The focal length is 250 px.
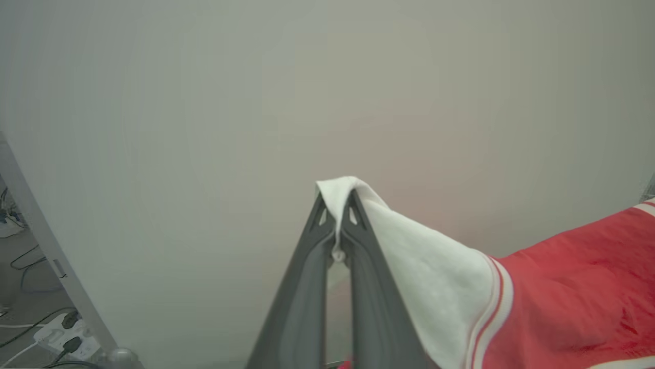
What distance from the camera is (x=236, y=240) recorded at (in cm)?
36.5

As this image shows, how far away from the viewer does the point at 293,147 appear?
32.8cm

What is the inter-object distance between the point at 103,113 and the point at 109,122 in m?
0.011

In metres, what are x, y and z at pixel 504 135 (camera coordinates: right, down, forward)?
(0.269, -0.061, 0.373)

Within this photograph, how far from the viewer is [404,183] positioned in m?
0.375

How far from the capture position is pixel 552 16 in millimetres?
325

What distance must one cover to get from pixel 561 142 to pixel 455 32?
0.273 m

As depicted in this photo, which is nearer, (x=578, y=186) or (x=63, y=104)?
(x=63, y=104)

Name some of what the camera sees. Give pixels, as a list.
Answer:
- garment (573,287)

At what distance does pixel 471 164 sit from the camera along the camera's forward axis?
38.2 centimetres

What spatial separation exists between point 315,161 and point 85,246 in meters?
0.344

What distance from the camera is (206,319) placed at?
41.2 centimetres

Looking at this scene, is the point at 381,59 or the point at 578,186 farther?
the point at 578,186

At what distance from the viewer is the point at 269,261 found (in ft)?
1.274

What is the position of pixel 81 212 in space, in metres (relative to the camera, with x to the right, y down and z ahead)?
(-0.325, 0.050, 0.317)

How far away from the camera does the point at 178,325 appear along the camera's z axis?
0.408 meters

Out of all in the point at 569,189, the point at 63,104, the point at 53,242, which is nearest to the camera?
the point at 63,104

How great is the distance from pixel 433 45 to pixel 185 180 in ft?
1.183
